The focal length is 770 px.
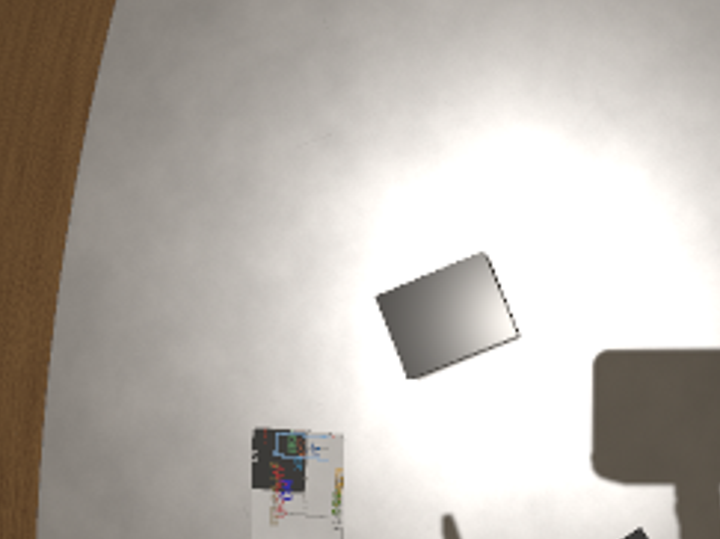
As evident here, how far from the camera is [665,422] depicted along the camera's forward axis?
367mm

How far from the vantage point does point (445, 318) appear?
0.377 m

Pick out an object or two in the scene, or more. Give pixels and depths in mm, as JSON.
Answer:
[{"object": "block", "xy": [448, 315], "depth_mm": 377}, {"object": "card", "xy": [297, 504], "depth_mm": 414}]

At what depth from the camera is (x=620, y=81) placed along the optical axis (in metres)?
0.391

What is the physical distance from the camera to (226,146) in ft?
1.468

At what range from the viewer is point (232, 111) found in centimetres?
44.9
